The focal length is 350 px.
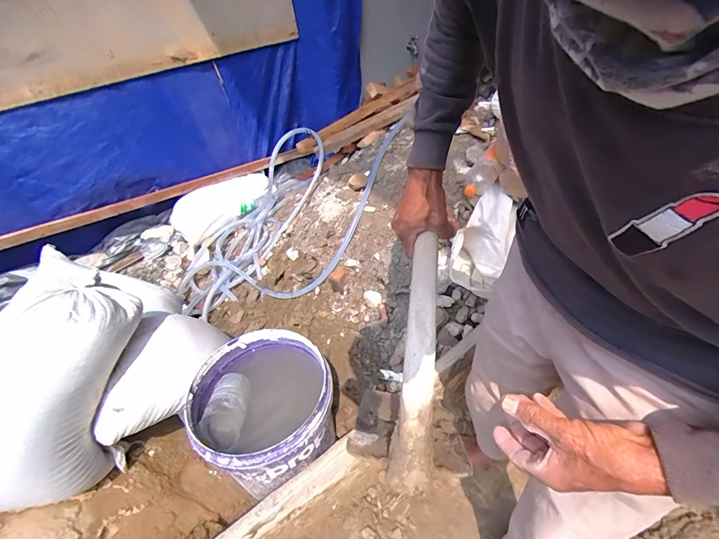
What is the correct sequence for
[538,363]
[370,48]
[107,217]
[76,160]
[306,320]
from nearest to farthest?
[538,363]
[306,320]
[76,160]
[107,217]
[370,48]

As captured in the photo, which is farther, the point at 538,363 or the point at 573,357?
the point at 538,363

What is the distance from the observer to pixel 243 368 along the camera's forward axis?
34.88 inches

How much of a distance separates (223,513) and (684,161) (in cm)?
105.1

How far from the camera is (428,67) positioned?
0.449m

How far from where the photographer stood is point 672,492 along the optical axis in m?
0.250

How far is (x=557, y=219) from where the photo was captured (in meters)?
0.299

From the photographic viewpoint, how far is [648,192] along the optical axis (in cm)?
17.4

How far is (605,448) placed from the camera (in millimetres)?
277

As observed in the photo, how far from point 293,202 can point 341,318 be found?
71.7 cm

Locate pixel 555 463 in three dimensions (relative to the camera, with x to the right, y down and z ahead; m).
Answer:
(0.177, 0.175, 0.312)

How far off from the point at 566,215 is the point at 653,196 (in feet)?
0.338

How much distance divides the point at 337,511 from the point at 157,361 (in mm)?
599

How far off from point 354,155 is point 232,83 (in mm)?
813

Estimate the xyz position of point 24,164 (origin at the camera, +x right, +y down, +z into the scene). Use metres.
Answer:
(-1.211, -0.378, 1.247)

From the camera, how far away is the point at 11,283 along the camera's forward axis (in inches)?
56.57

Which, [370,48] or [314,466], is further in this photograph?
[370,48]

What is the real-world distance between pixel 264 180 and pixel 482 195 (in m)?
1.206

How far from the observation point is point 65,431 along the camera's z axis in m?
0.684

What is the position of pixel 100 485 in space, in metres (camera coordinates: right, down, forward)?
(-0.615, 0.513, 0.820)

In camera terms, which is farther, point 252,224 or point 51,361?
point 252,224

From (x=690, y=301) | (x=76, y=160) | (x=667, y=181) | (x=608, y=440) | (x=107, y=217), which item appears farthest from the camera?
(x=107, y=217)

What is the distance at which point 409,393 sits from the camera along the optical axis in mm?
423
